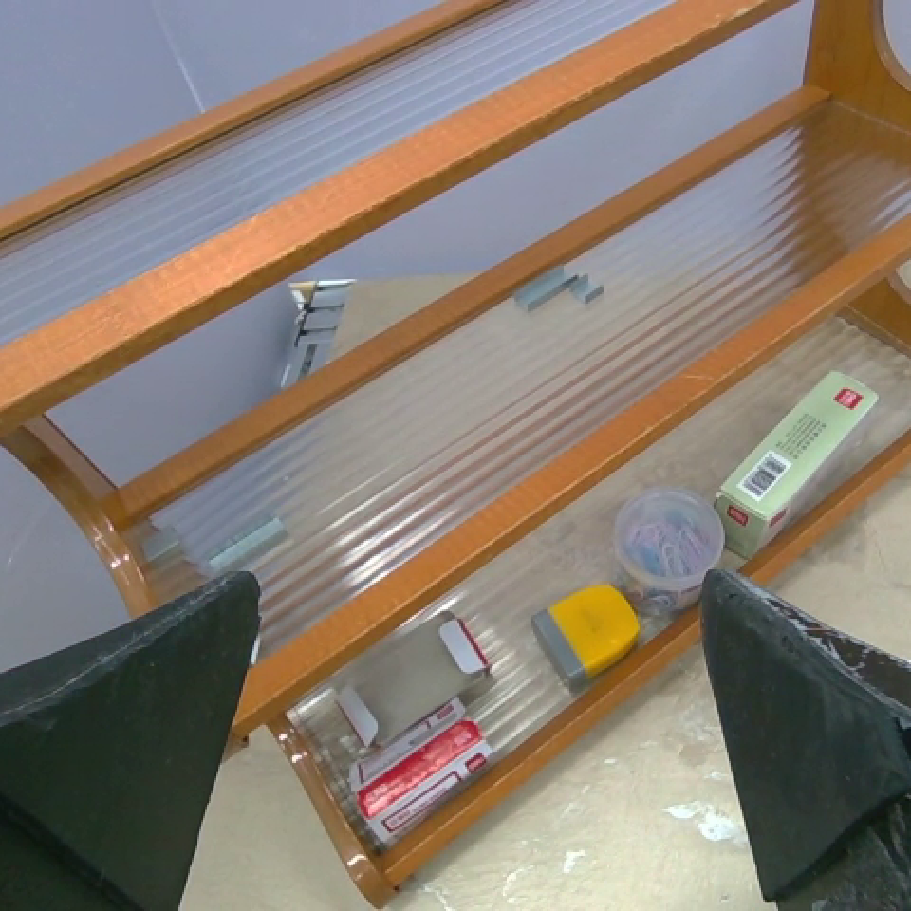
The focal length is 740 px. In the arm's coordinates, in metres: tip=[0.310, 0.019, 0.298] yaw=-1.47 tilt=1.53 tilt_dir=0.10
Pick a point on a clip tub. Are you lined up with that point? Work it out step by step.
Clip tub: at (669, 539)
Spot straight below the gripper: (585, 873)
Gap right in the picture: about 0.061 m
Gap up in the picture: about 0.156 m
Picture right, in the arm's axes = (cos(yaw), sin(yaw)) = (cos(-1.47), sin(-1.47)) = (0.101, -0.995)
Picture up, in the arm's axes = (-sin(yaw), cos(yaw)) = (0.995, 0.101)
Move = gap right * picture right + gap up * picture up = 0.061 * (0.101, -0.995) + 0.156 * (0.995, 0.101) = (0.161, -0.045) m
Goal = tip + move = (0.310, 0.019) + (0.161, -0.045) = (0.471, -0.026) m
Distance to move = sqrt(0.161^2 + (-0.045)^2) = 0.167 m
Lined up (within 0.02 m)? 0.167 >= 0.02, so no
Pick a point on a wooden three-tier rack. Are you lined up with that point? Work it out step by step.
Wooden three-tier rack: at (471, 361)
Spot straight below the gripper: (585, 873)
Gap right in the picture: about -0.031 m
Gap up in the picture: about 0.199 m
Picture right, in the arm's axes = (cos(yaw), sin(yaw)) = (cos(-1.47), sin(-1.47)) = (0.101, -0.995)
Picture up, in the arm's axes = (-sin(yaw), cos(yaw)) = (0.995, 0.101)
Move = gap right * picture right + gap up * picture up = -0.031 * (0.101, -0.995) + 0.199 * (0.995, 0.101) = (0.195, 0.051) m
Goal = tip + move = (0.310, 0.019) + (0.195, 0.051) = (0.505, 0.070) m
Distance to move = sqrt(0.195^2 + 0.051^2) = 0.202 m
Lined up (within 0.02 m)? 0.202 >= 0.02, so no
